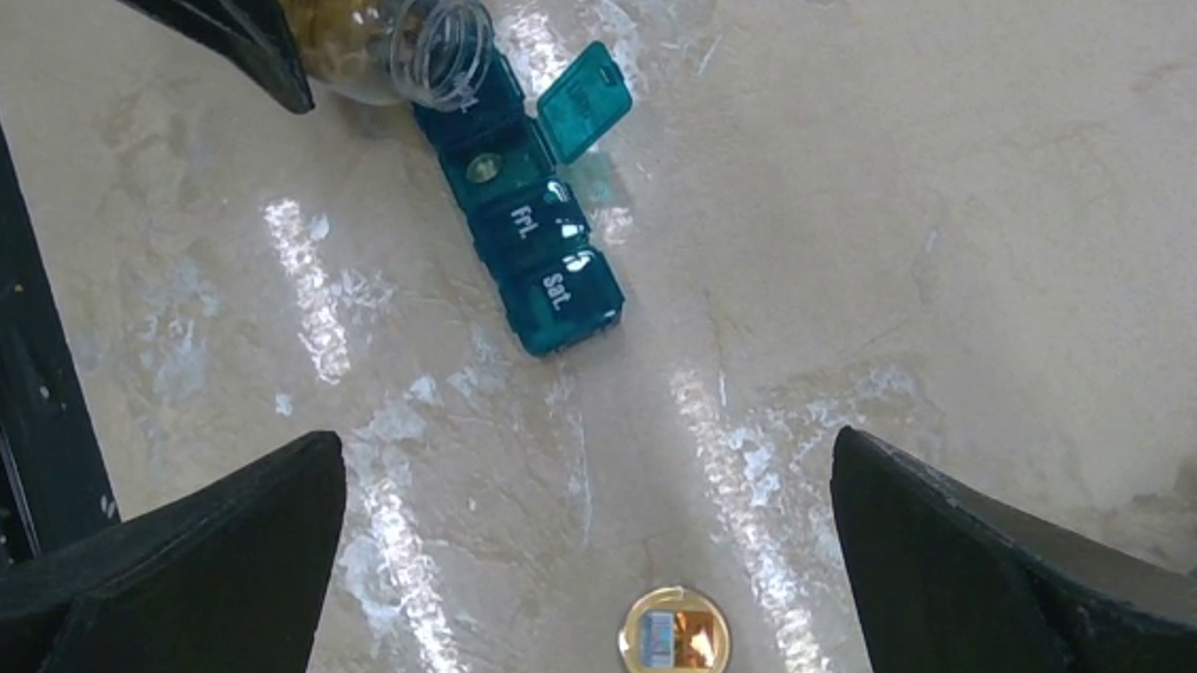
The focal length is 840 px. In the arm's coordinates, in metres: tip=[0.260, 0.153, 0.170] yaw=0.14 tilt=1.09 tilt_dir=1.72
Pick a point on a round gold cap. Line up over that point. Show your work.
Round gold cap: pixel (673, 644)
Going straight down, the gripper lands at: (599, 490)
Gap right in the picture ≈ 0.025 m
Gap up in the picture ≈ -0.053 m
Picture right, in the arm's axes = (cos(yaw), sin(yaw)) = (cos(0.14), sin(0.14)) = (0.990, 0.140)
Picture up, in the arm's axes = (-sin(yaw), cos(yaw)) = (-0.140, 0.990)
Move = gap right × picture right + gap up × picture up = 0.025 × (0.990, 0.140) + (-0.053) × (-0.140, 0.990) = (0.032, -0.049) m
New position = tip + move = (0.260, 0.153) + (0.032, -0.049) = (0.292, 0.104) m
Distance to move = √(0.032² + (-0.049)²) = 0.059 m
Lined up before moving (within 0.02 m)? 0.059 ≥ 0.02, so no
